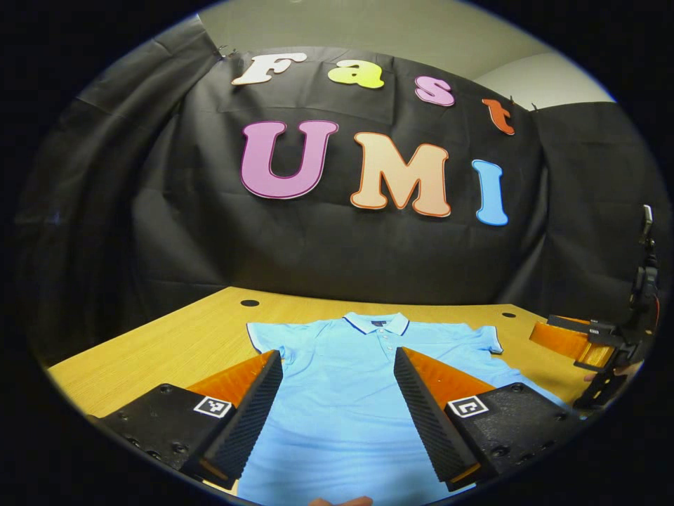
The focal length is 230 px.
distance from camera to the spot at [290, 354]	0.324 meters.
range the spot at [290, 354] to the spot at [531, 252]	0.897 meters.
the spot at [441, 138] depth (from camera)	0.645 meters.
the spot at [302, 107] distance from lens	0.624 meters.
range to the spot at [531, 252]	0.625 meters.
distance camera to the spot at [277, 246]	0.659 meters.
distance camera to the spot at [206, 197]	0.633 meters.
